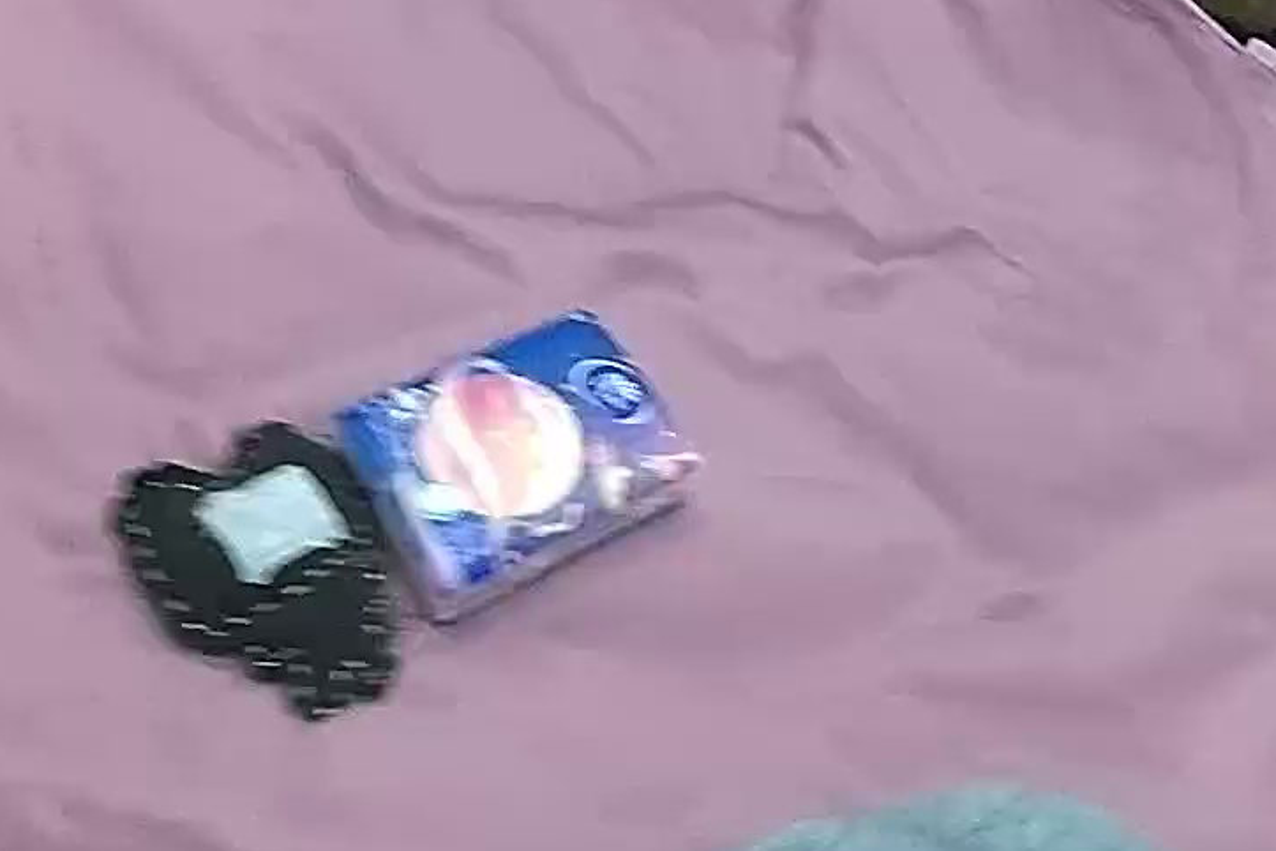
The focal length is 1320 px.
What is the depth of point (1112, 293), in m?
0.40
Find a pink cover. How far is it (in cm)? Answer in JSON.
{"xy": [1169, 438], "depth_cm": 38.0}
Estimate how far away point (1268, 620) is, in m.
0.36
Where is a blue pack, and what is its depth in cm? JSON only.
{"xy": [502, 463], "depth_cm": 29.7}
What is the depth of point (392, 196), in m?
0.34
